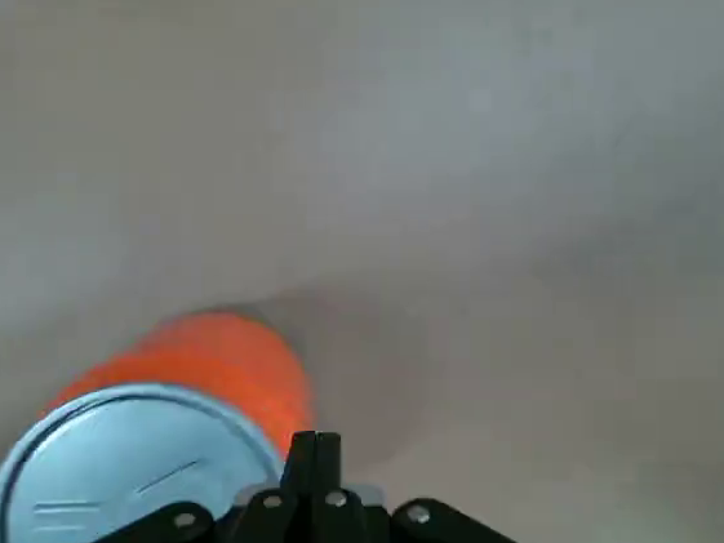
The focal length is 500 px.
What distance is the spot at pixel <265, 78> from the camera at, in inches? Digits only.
17.9

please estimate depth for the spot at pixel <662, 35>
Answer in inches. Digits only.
19.4

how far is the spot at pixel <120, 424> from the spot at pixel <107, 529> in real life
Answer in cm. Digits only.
6.0

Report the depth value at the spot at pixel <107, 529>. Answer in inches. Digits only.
10.5

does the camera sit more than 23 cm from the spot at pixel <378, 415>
Yes

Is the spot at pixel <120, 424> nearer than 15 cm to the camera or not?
No

